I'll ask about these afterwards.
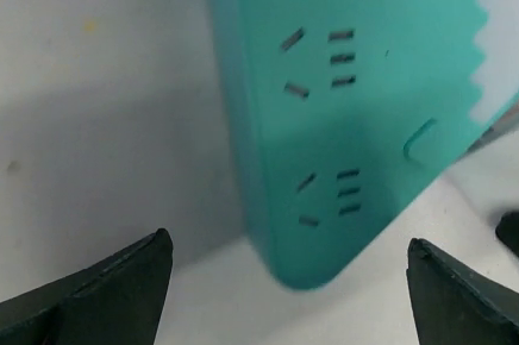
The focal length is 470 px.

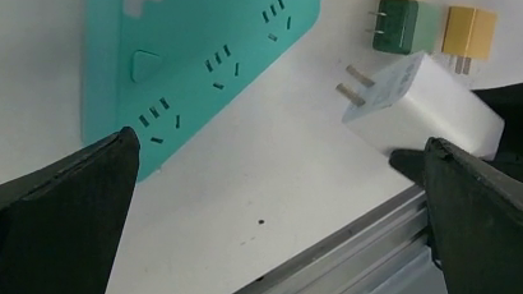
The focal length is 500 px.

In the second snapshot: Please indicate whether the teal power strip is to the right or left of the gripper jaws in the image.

left

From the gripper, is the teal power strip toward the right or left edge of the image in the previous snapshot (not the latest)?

right

